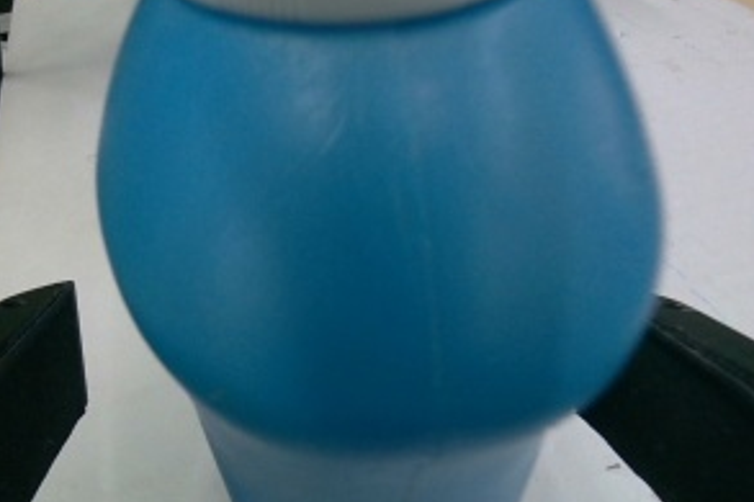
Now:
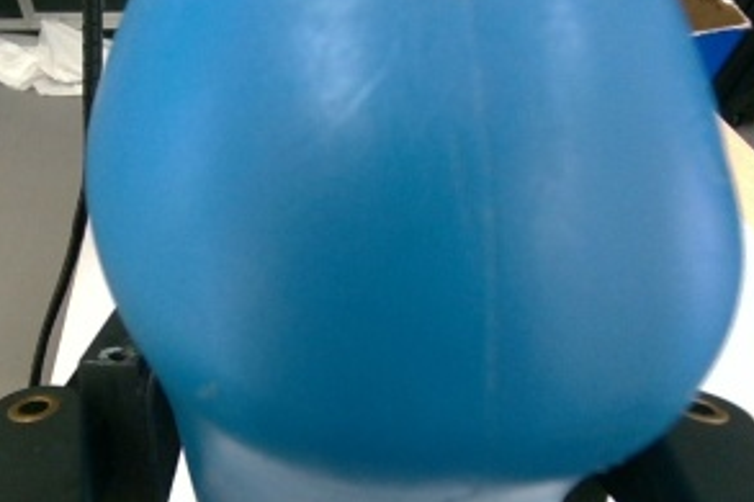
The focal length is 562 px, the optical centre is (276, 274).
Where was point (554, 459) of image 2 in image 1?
on the gripper
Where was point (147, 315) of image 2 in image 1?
on the gripper
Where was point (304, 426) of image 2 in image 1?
moved
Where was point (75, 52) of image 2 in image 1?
out of view
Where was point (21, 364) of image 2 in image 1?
out of view
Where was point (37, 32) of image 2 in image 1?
out of view
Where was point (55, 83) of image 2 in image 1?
out of view
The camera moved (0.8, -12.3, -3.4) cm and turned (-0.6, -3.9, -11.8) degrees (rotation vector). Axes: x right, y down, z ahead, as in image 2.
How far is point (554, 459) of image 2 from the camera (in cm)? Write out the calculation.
Same point in image 1: it moves with the camera, so can't triangulate
Estimated depth: about 5.3 cm
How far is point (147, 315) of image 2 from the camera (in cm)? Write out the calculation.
Same point in image 1: it moves with the camera, so can't triangulate
Estimated depth: about 5.5 cm
